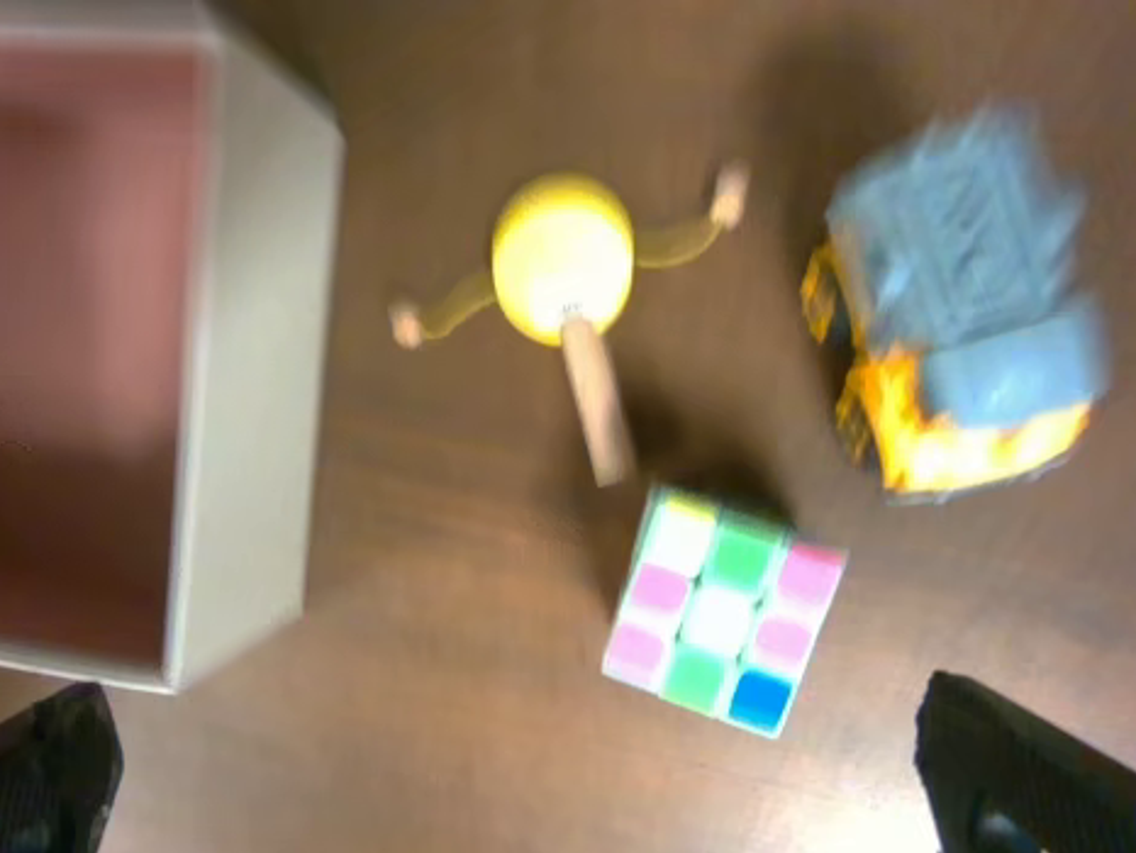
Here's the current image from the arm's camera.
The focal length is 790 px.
For reaching the multicoloured puzzle cube near (730, 593), does the pale wooden dowel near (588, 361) go up or down in the picture? Answer: down
Can you confirm whether the multicoloured puzzle cube near (730, 593) is narrower than 2cm? Answer: no
